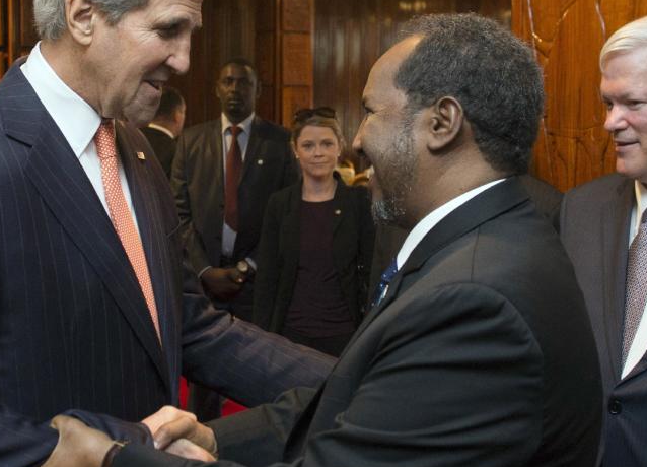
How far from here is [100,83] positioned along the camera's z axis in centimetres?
179

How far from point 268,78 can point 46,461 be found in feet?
30.0

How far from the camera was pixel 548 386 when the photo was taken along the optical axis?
53.9 inches

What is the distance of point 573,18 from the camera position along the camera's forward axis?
3320 millimetres

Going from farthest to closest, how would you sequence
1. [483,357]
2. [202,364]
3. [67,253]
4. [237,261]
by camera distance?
1. [237,261]
2. [202,364]
3. [67,253]
4. [483,357]

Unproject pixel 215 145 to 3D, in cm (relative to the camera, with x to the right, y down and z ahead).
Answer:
(-58, -47, 568)

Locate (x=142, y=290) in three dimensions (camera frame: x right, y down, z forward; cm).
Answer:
(-31, 10, 180)

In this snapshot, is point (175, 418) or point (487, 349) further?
point (175, 418)

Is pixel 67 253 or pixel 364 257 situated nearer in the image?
pixel 67 253

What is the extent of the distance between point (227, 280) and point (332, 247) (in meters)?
0.84

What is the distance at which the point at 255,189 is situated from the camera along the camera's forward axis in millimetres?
5633

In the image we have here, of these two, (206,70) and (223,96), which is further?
(206,70)

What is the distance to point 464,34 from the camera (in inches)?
60.4

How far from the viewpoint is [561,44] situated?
3371 millimetres

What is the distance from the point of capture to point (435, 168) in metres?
1.56

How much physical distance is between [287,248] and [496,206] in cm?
330

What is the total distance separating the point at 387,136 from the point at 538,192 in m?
1.66

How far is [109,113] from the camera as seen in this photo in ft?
5.99

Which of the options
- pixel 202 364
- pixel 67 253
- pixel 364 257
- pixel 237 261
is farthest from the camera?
pixel 237 261

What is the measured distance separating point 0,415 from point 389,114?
2.40 feet

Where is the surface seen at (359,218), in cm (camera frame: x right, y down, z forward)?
(16, -7, 476)

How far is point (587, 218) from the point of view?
97.3 inches

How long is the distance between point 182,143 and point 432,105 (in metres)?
4.36
